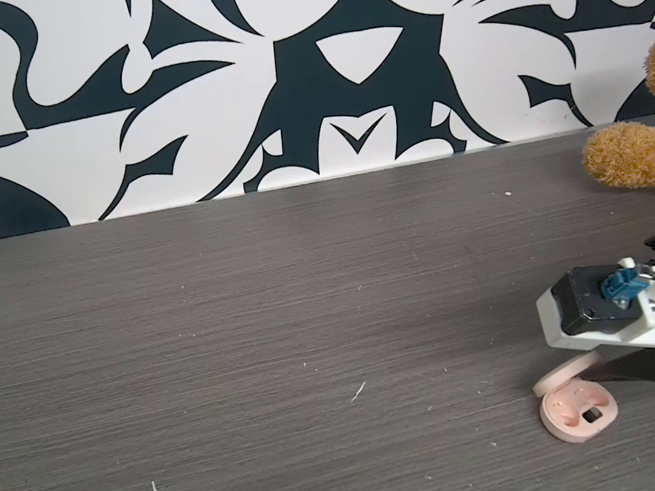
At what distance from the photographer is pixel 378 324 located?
453 mm

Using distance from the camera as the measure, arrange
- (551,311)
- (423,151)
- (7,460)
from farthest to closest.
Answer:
(423,151) → (7,460) → (551,311)

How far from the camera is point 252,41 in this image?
1.869ft

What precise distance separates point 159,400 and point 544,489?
32.3 cm

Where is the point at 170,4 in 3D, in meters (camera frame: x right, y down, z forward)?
(-0.189, -0.268, 0.520)

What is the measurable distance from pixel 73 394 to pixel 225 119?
0.384 m

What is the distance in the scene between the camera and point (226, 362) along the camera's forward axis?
1.372ft

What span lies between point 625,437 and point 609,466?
0.032m

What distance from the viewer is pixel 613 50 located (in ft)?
2.422

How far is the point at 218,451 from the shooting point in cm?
35.1

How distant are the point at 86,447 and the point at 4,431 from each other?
8.6 cm

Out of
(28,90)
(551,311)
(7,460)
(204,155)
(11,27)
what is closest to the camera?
(551,311)

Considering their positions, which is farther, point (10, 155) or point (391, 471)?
point (10, 155)

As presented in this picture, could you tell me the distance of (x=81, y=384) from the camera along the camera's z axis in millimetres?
399

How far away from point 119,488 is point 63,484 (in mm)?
49

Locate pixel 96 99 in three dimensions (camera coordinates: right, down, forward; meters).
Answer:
(-0.301, -0.176, 0.547)

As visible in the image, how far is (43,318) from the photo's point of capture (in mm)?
463

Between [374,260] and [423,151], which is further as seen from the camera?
[423,151]

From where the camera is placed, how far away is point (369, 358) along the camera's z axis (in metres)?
0.422

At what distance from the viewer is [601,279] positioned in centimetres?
26.8

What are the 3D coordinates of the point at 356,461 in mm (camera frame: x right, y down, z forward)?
(23, 163, 348)

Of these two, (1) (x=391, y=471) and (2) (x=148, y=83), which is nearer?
(1) (x=391, y=471)

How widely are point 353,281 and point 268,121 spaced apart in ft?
0.881
